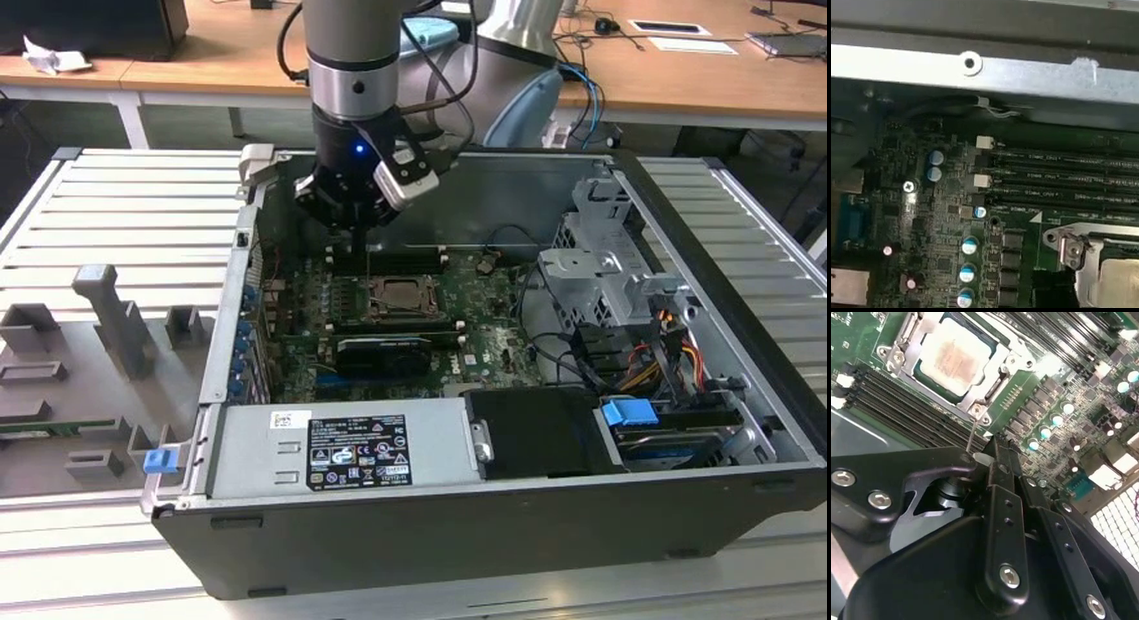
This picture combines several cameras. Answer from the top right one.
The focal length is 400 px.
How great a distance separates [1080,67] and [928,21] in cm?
3.1

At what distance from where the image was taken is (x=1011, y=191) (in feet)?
0.74

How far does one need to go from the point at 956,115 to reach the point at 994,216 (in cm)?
6.1

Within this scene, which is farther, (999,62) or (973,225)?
(973,225)

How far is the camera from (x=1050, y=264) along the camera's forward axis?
0.22 m

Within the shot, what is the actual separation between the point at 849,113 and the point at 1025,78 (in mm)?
98

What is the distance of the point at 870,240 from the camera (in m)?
0.23

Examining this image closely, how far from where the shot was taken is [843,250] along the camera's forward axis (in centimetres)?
22.5

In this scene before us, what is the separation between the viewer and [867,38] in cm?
8.1

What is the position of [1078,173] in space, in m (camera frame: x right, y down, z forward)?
(0.053, 0.011, 0.222)

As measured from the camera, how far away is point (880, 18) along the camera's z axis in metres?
0.08

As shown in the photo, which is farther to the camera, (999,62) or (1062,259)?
(1062,259)

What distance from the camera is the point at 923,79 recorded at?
8.0 centimetres

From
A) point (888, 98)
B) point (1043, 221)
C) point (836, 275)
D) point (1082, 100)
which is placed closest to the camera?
point (1082, 100)

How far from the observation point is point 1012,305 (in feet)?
0.72

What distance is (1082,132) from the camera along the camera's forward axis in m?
0.22

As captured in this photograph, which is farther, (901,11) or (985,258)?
(985,258)

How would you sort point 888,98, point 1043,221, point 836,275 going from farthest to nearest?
point 1043,221
point 836,275
point 888,98

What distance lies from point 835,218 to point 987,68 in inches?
6.59

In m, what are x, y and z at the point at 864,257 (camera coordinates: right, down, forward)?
(-0.063, 0.054, 0.221)

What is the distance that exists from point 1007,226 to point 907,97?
0.10m

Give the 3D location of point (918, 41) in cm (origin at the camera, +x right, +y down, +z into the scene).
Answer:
(-1.3, -2.2, 8.0)
